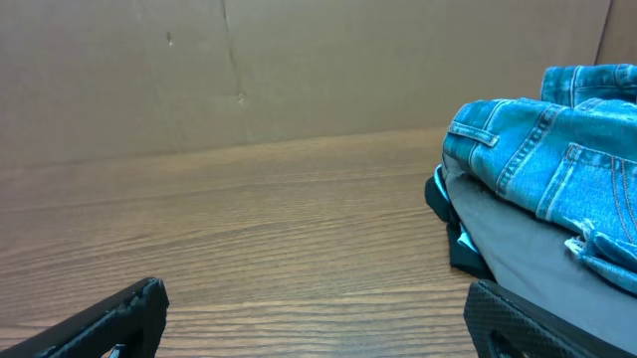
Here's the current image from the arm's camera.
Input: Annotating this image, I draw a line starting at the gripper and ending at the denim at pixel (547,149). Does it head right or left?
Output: right
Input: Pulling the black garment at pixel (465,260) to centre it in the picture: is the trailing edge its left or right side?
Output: right
